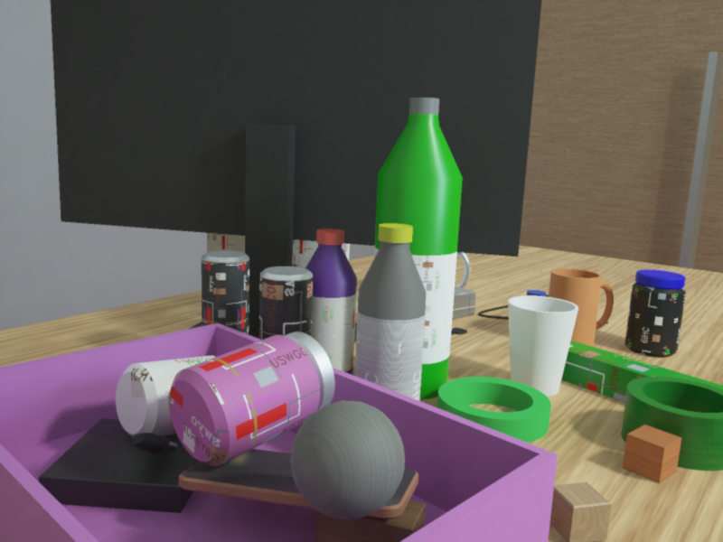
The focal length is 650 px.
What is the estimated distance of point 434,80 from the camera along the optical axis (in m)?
0.77

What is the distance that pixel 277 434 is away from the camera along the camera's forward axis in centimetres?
46.6

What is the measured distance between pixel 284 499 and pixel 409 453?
124 mm

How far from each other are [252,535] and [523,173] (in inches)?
20.07

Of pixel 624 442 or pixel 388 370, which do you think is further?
pixel 624 442

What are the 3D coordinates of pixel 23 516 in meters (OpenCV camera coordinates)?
(-0.186, 0.135, 0.360)

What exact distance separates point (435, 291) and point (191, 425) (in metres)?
0.31

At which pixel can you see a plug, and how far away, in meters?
(154, 443), 0.481 meters

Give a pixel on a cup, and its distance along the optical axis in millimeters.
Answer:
(539, 340), 697 millimeters

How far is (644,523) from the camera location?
48.1cm

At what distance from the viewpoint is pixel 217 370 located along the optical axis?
1.441ft

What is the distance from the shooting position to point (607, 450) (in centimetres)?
59.5

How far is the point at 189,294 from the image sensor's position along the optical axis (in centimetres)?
109.8

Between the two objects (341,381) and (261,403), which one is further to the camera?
(341,381)

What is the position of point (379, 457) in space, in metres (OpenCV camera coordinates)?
(0.010, 0.102, 0.357)

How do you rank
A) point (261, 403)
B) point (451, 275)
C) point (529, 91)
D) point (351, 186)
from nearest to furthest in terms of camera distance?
point (261, 403) → point (451, 275) → point (529, 91) → point (351, 186)

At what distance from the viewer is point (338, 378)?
0.55m

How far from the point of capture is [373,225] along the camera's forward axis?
2.675 feet

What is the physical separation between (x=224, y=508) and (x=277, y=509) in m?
0.04

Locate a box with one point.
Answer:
(118, 472)
